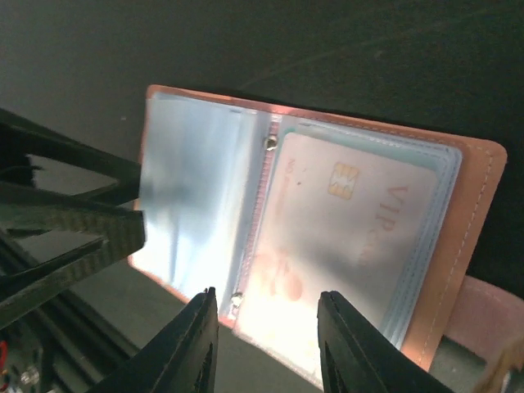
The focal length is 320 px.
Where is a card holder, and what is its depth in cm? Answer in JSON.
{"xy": [217, 151], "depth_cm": 14.4}
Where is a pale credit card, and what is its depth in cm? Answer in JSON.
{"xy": [346, 208], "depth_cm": 11.2}
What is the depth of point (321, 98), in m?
0.124
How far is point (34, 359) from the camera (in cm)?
26.6
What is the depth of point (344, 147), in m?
0.113
